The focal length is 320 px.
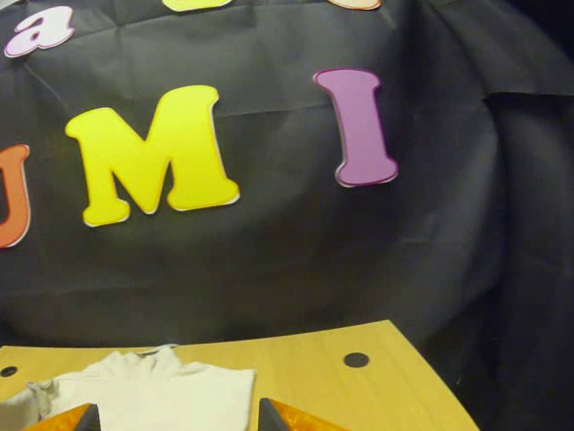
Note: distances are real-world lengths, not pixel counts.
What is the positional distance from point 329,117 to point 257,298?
19.70 inches

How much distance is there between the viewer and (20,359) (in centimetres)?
53.1

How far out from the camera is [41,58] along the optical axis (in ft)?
1.883

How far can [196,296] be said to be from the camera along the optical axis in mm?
682

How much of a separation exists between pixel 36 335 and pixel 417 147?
118.3 cm

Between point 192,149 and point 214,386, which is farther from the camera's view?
point 192,149

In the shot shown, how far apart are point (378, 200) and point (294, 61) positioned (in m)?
0.409

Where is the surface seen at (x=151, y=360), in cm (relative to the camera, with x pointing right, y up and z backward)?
(-28.1, -35.8, -57.0)

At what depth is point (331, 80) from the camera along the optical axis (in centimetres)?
68.8

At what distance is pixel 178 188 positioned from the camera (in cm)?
65.4

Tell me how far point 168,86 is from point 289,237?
47.5 centimetres

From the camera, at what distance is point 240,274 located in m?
0.692

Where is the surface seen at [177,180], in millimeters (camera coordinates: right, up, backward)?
(-231, 91, -652)

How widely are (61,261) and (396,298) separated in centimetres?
86.1

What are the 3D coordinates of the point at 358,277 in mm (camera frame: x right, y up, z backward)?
(178, -157, -739)

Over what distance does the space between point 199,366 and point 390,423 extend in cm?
39.7

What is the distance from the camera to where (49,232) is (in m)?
0.610

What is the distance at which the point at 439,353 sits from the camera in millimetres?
782

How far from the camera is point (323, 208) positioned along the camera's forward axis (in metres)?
0.706

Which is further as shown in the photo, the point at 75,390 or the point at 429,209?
the point at 429,209

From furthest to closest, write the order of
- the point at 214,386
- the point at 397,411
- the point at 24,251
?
the point at 24,251
the point at 214,386
the point at 397,411

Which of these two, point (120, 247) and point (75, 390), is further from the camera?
point (120, 247)

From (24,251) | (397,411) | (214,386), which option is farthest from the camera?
(24,251)
